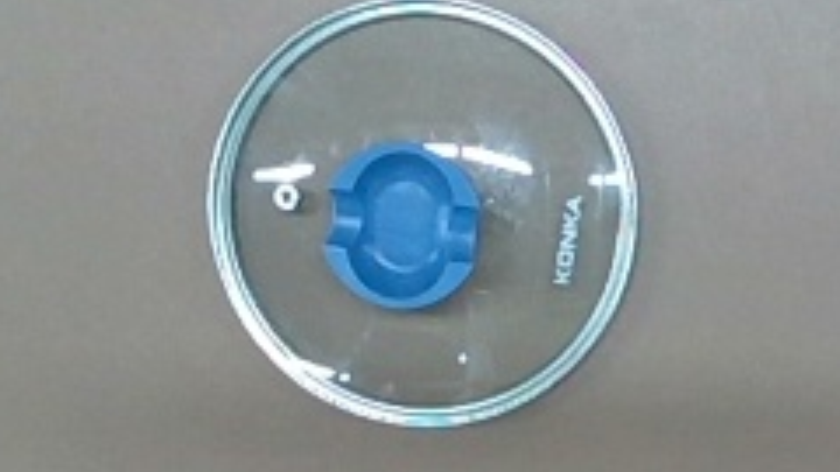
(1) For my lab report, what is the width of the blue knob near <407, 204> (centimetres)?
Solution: Just about 5.5 cm.
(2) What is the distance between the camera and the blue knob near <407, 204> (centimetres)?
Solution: 50.2 cm, roughly.
